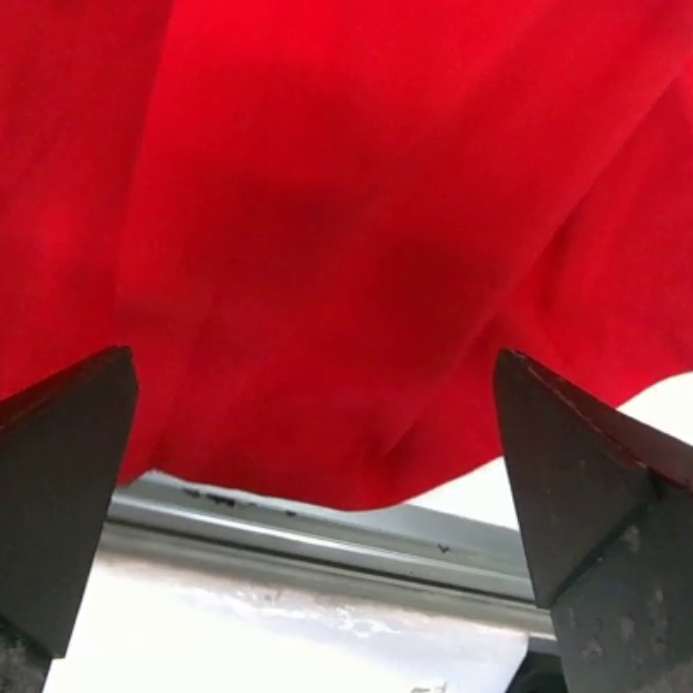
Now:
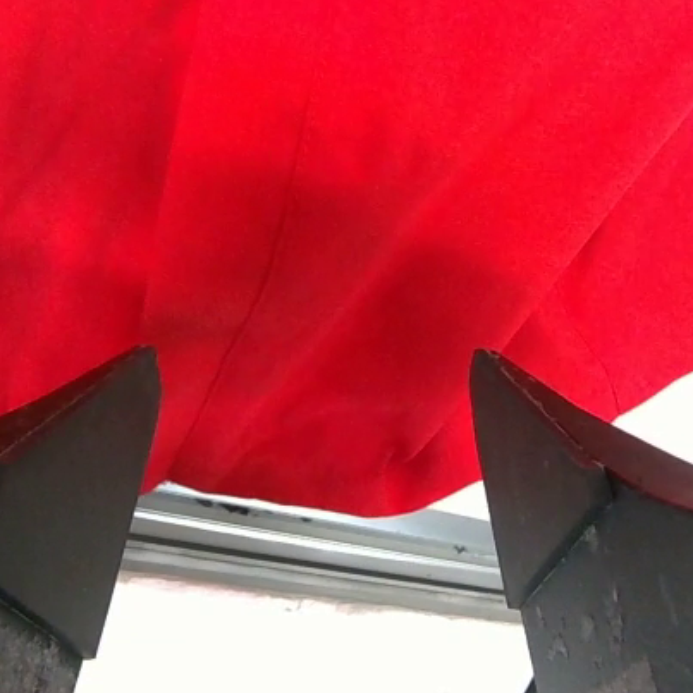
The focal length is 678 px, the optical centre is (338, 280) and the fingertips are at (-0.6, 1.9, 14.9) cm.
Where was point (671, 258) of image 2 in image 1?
[642, 262]
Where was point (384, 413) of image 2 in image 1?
[359, 407]
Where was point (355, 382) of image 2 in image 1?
[326, 380]
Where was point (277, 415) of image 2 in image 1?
[255, 406]
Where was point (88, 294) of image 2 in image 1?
[75, 288]
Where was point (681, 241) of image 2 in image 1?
[652, 245]
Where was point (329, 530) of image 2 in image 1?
[312, 524]
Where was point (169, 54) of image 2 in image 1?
[146, 66]
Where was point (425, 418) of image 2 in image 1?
[400, 413]
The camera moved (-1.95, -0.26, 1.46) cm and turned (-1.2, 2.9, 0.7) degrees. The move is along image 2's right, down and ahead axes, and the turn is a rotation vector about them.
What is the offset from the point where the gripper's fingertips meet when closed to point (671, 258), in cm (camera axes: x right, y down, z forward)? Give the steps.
In image 1: (642, 262)
Lens distortion: small
With the camera's turn undone = (642, 262) rotated by (1.2, -2.9, -0.7) degrees = (602, 245)
Disparity in x = 602 − 671 = -69 px
Pixels from centre = 602 − 338 = 264 px
Depth = (focal length × move right − pixels from centre × move ahead) / disparity = (678 × (-1.95) − 264 × 1.46) / (-69) = (-1322.1 − 385.44) / (-69) = -1707.54 / (-69) = 24.7 cm
Right of the camera = (x − centre x) × depth / focal length = (671 − 338) × 24.7 / 678 = 12.1 cm
Down from the camera = (y − centre y) × depth / focal length = (258 − 280) × 24.7 / 678 = -0.8 cm
From the fingertips = (right, down, depth) − fingertips = (12.1, -0.8, 24.7) − (-0.6, 1.9, 14.9) = (12.7, -2.7, 9.8) cm
Between the fingers? no
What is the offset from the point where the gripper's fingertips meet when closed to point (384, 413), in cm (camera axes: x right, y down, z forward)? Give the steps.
In image 1: (359, 407)
Lens distortion: small
With the camera's turn undone = (359, 407) rotated by (1.2, -2.9, -0.7) degrees = (326, 392)
Disparity in x = 326 − 384 = -58 px
Pixels from centre = 326 − 338 = -12 px
Depth = (focal length × move right − pixels from centre × move ahead) / disparity = (678 × (-1.95) − (-12) × 1.46) / (-58) = (-1322.1 − (-17.52)) / (-58) = -1304.58 / (-58) = 22.5 cm
Right of the camera = (x − centre x) × depth / focal length = (384 − 338) × 22.5 / 678 = 1.5 cm
Down from the camera = (y − centre y) × depth / focal length = (413 − 280) × 22.5 / 678 = 4.4 cm
From the fingertips = (right, down, depth) − fingertips = (1.5, 4.4, 22.5) − (-0.6, 1.9, 14.9) = (2.1, 2.5, 7.6) cm
Between the fingers? no
